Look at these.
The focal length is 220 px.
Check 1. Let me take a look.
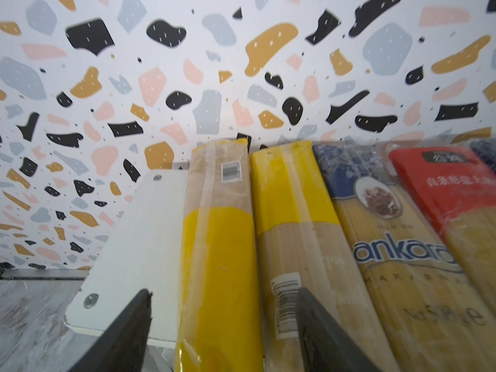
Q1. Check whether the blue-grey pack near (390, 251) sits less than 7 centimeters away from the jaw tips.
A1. no

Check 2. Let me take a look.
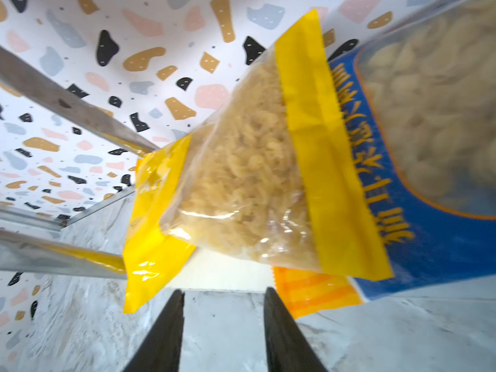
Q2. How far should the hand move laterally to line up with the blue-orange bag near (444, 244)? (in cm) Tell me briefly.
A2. Estimate: 9.9 centimeters right.

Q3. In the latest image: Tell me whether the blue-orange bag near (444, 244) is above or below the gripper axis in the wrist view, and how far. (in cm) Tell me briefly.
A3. Estimate: 1.8 centimeters up.

